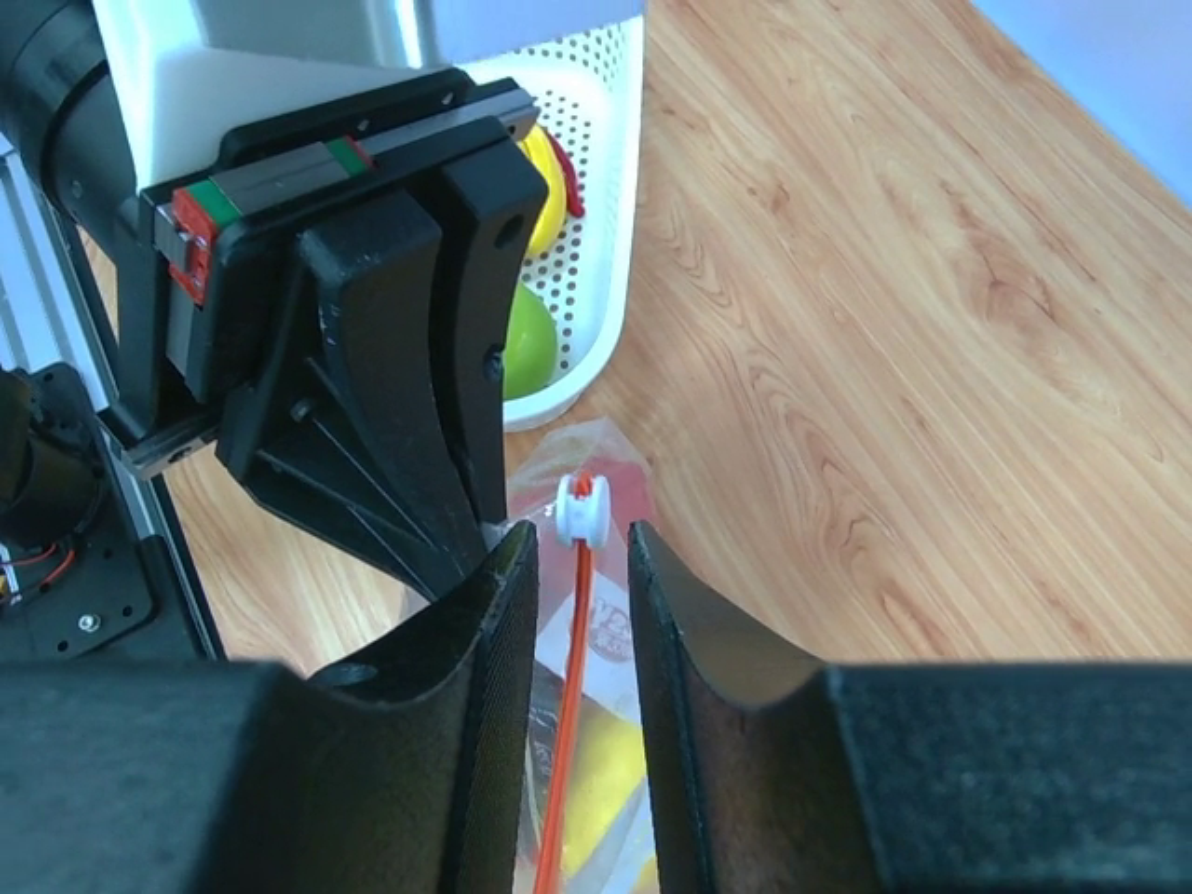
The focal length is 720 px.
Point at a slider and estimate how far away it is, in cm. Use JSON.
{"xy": [587, 509], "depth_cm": 14.6}
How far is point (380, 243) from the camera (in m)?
0.108
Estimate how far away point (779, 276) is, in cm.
49.6
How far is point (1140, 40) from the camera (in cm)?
49.6
